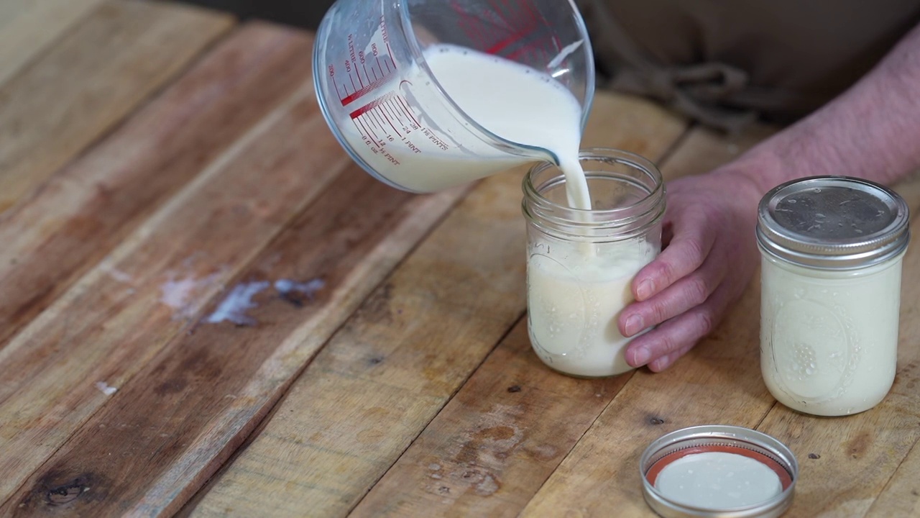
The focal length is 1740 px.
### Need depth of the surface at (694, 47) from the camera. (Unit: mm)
approximately 1320 mm

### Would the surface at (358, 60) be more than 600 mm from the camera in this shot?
yes

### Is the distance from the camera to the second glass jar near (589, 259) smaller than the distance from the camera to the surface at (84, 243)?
yes

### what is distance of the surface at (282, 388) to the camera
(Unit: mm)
approximately 1055 mm

